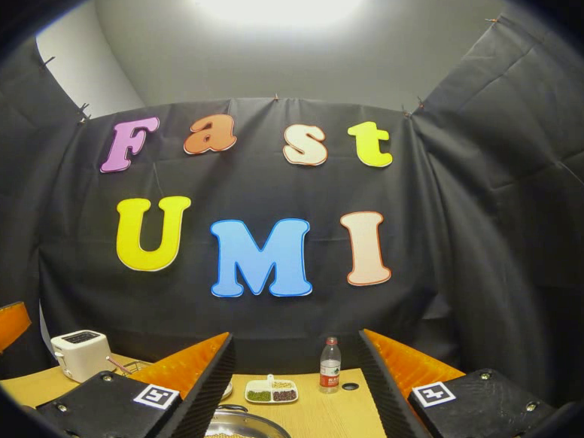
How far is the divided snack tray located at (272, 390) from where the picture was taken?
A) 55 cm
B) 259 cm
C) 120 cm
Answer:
A)
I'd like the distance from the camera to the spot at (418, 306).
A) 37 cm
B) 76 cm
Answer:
B)
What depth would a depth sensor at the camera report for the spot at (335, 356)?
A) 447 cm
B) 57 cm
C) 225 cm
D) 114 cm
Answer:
B)
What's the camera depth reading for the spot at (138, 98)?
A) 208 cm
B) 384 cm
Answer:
A)
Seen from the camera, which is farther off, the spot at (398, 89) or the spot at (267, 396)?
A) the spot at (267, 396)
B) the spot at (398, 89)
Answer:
B)
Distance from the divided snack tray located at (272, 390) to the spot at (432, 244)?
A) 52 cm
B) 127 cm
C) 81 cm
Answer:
C)
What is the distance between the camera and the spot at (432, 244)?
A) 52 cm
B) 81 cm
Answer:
B)
